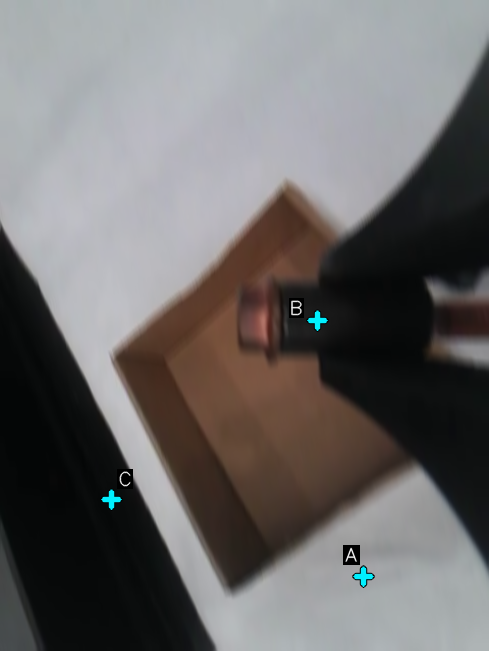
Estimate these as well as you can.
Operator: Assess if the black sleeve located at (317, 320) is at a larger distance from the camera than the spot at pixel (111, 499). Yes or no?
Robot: No
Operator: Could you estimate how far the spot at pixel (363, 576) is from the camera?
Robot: Around 25.8 centimetres
